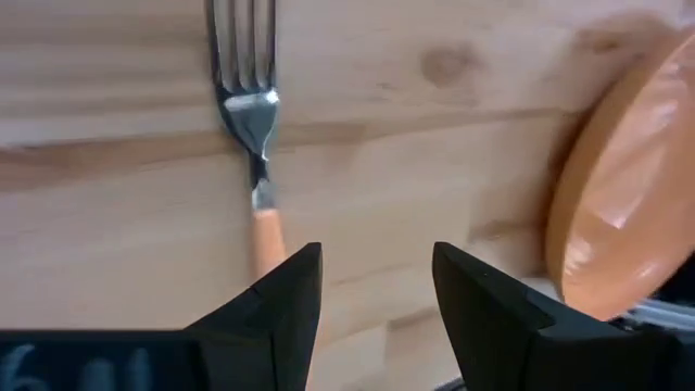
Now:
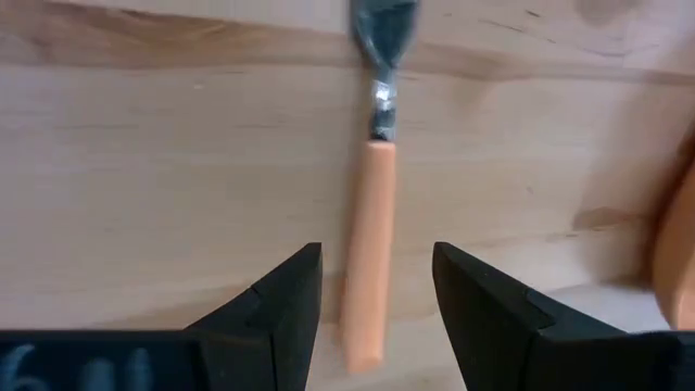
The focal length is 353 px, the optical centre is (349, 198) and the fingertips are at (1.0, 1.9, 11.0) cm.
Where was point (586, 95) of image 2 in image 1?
[450, 138]
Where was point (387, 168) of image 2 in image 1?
[275, 228]
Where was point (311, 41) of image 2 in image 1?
[186, 142]
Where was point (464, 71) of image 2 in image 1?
[333, 138]
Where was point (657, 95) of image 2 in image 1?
[514, 128]
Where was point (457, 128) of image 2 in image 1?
[337, 183]
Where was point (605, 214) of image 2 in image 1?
[496, 225]
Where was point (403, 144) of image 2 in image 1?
[289, 204]
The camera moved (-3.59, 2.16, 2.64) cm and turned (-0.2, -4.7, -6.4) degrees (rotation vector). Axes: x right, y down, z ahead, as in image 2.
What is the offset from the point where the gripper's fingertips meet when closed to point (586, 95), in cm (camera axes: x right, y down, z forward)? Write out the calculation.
In image 1: (450, 138)
Lens distortion: small
Without the rotation = (450, 138) rotated by (0.2, 4.7, 6.4) degrees = (489, 149)
Shift in x = 489 − 586 = -97 px
Pixels from centre = 489 − 349 = 140 px
Depth = (focal length × move right − pixels from centre × move ahead) ÷ shift = (353 × (-3.59) − 140 × 2.64) ÷ (-97) = (-1267.27 − 369.6) ÷ (-97) = -1636.87 ÷ (-97) = 16.9 cm
Right of the camera ≈ 11.5 cm
Down from the camera ≈ -5.0 cm
From the fingertips = (right, down, depth) − fingertips = (11.5, -5.0, 16.9) − (1.0, 1.9, 11.0) = (10.5, -6.9, 5.9) cm
Between the fingers? no
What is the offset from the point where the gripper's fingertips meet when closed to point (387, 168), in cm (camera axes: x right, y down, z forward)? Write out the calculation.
In image 1: (275, 228)
Lens distortion: small
Without the rotation = (275, 228) rotated by (0.2, 4.7, 6.4) degrees = (302, 220)
Shift in x = 302 − 387 = -85 px
Pixels from centre = 302 − 349 = -47 px
Depth = (focal length × move right − pixels from centre × move ahead) ÷ shift = (353 × (-3.59) − (-47) × 2.64) ÷ (-85) = (-1267.27 − (-124.08)) ÷ (-85) = -1143.19 ÷ (-85) = 13.4 cm
Right of the camera = (x − centre x) × depth ÷ focal length = (387 − 349) × 13.4 ÷ 353 = 1.4 cm
Down from the camera = (y − centre y) × depth ÷ focal length = (168 − 198) × 13.4 ÷ 353 = -1.1 cm
From the fingertips = (right, down, depth) − fingertips = (1.4, -1.1, 13.4) − (1.0, 1.9, 11.0) = (0.4, -3.0, 2.4) cm
Between the fingers? no
